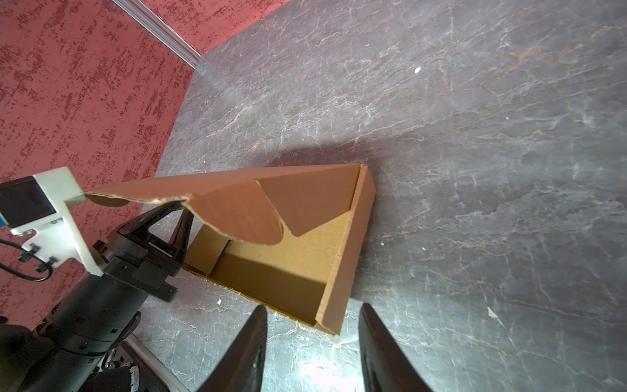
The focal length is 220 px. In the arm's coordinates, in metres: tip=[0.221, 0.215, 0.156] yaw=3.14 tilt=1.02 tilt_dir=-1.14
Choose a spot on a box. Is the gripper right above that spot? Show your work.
Box: pixel (292, 274)
Going straight down, the gripper lands at: (396, 303)
Offset right in the picture ≈ -0.112 m
Offset up in the picture ≈ 0.029 m
Picture right, in the arm's axes = (cos(yaw), sin(yaw)) = (cos(3.14), sin(3.14)) = (-1.000, 0.002)
Picture up, in the arm's axes = (-sin(yaw), cos(yaw)) = (-0.002, -1.000)
Move = offset right × picture right + offset up × picture up = -0.112 × (-1.000, 0.002) + 0.029 × (-0.002, -1.000) = (0.112, -0.029) m
New position = tip + move = (0.221, 0.215) + (0.112, -0.029) = (0.333, 0.186) m
Length of the move = √(0.112² + (-0.029)²) = 0.116 m
Lined up (within 0.02 m)? 0.116 ≥ 0.02, so no
